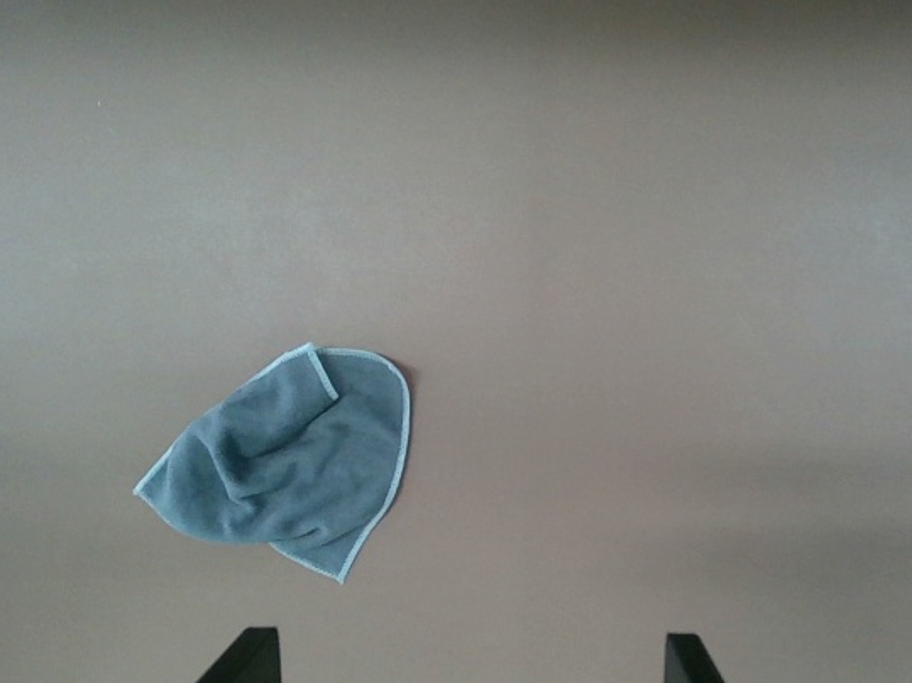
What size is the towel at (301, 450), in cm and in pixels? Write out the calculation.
Physical span ≈ 18.3 cm
Edges: (198, 419), (399, 480)
Apparent span = √((399 - 198)² + (480 - 419)²) = 210 px
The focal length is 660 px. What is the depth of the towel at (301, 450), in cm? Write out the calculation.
Depth = focal length × physical span / apparent span = 660 × 18.3 / 210 = 57.5 cm
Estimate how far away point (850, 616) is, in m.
0.59
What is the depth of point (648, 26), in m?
0.53
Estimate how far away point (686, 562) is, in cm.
58.8
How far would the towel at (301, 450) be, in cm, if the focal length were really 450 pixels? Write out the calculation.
Depth = focal length × physical span / apparent span = 450 × 18.3 / 210 = 39.2 cm
